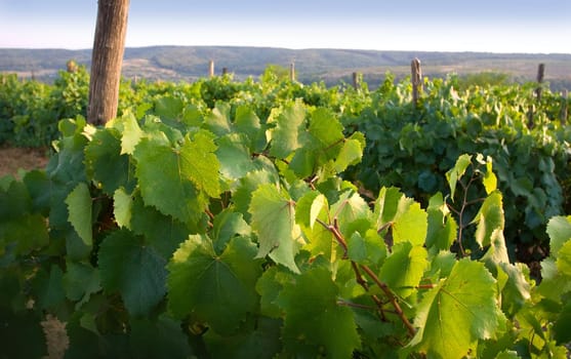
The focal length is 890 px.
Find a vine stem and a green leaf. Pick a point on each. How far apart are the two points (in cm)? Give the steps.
Vine stem: pixel (372, 277), depth ~ 117.7 cm
Green leaf: pixel (214, 282), depth ~ 123.8 cm
Difference in the image plane ~ 21.4 cm
Depth difference = 123.8 - 117.7 = 6.1 cm
Total distance = sqrt(difference in the image plane**2 + depth difference**2) = sqrt(21.4**2 + 6.1**2) = 22.3 cm
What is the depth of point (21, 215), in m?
1.37
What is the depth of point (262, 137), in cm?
139.2
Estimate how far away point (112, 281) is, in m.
1.29
